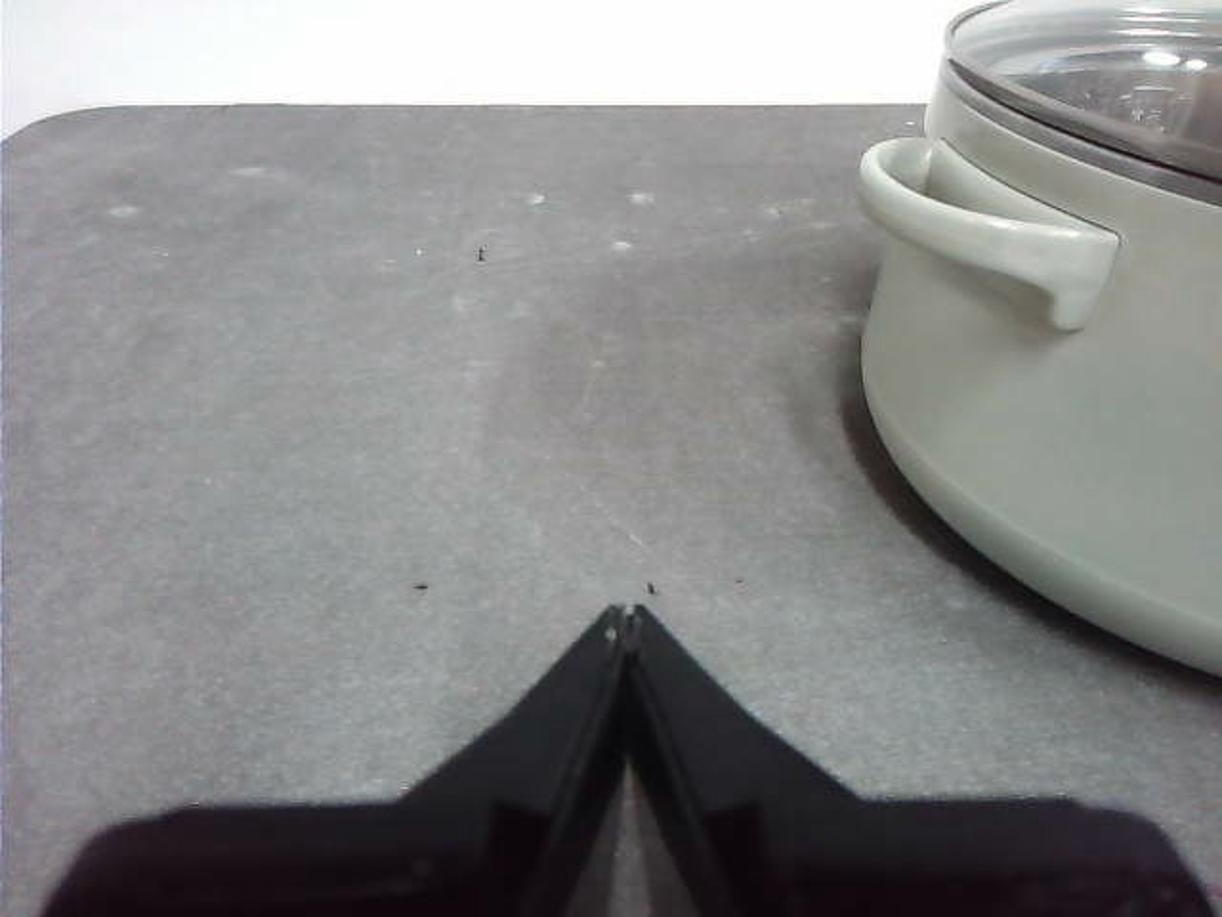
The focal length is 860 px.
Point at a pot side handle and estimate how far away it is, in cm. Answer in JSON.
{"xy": [1024, 243], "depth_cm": 19.8}
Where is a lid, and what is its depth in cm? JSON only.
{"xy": [1121, 75], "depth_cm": 32.6}
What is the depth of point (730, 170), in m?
0.571
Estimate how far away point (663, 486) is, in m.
0.314
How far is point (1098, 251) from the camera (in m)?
0.197
